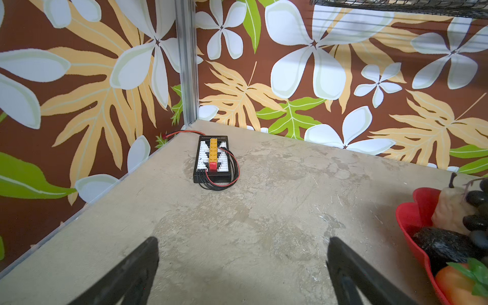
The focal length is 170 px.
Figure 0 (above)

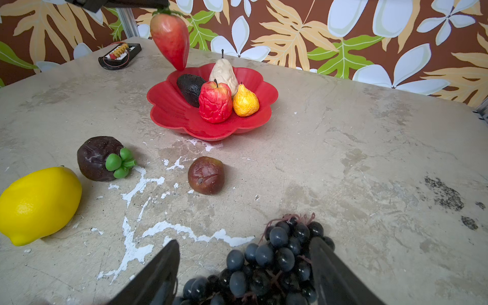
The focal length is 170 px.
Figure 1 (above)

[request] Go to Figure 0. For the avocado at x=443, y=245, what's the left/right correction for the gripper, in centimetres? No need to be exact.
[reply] right by 22
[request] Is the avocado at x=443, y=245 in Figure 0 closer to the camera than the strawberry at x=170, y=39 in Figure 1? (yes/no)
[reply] Yes.
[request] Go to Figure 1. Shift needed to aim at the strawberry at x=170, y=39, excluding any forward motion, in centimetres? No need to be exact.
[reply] left by 10 / up by 11
